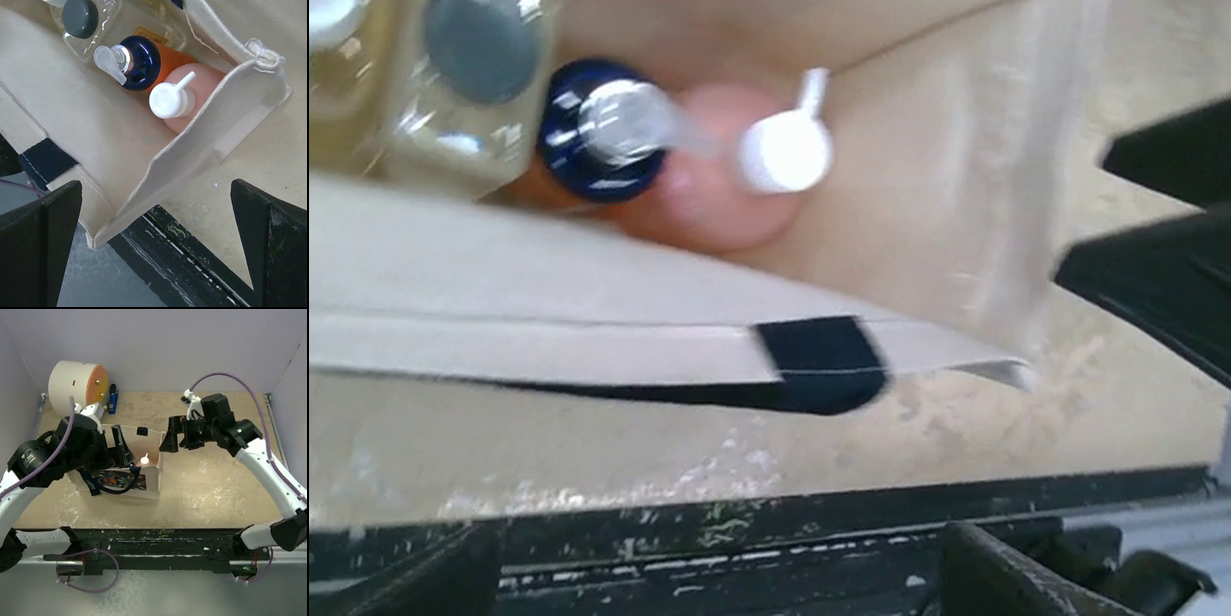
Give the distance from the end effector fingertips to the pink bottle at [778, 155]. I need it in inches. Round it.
7

